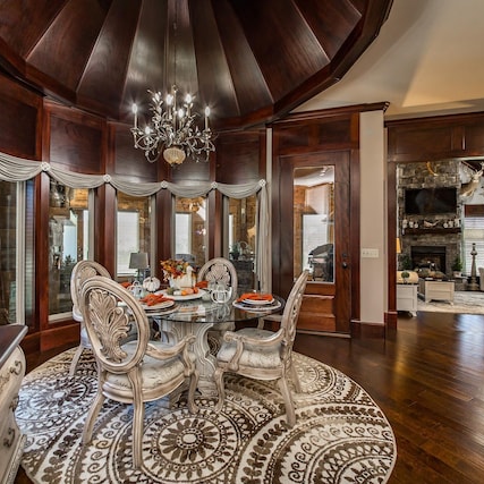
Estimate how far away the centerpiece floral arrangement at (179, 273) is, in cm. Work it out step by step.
Opposite edges: (161, 271), (194, 271)
Physical span ≈ 31.7 cm
Span in pixels = 194 - 161 = 33 px
Focal length ≈ 300 px
Distance from the camera = focal length · physical span / span in pixels = 300 · 31.7 / 33 = 288.2 cm
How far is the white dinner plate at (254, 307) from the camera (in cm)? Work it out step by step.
Opposite edges: (233, 307), (282, 305)
Physical span ≈ 39.9 cm
Span in pixels = √((282 - 233)² + (307 - 305)²) = 49 px
Distance from the camera = focal length · physical span / span in pixels = 300 · 39.9 / 49 = 244.3 cm
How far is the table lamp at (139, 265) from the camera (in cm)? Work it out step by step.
Opposite edges: (142, 252), (140, 282)
Physical span ≈ 34.4 cm
Span in pixels = √((142 - 140)² + (282 - 252)²) = 30 px
Distance from the camera = focal length · physical span / span in pixels = 300 · 34.4 / 30 = 344.0 cm
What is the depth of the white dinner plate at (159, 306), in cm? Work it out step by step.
Opposite edges: (142, 308), (175, 304)
Physical span ≈ 25.3 cm
Span in pixels = √((175 - 142)² + (308 - 304)²) = 33 px
Distance from the camera = focal length · physical span / span in pixels = 300 · 25.3 / 33 = 230.0 cm
